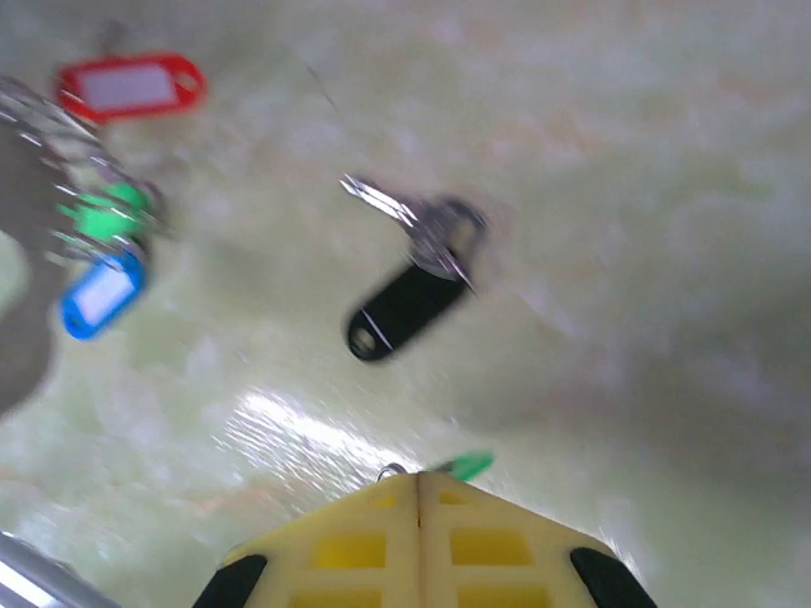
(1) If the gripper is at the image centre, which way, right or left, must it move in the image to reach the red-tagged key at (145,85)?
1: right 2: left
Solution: 2
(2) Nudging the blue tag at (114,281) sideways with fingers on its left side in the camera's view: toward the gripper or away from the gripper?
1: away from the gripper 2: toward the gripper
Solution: 2
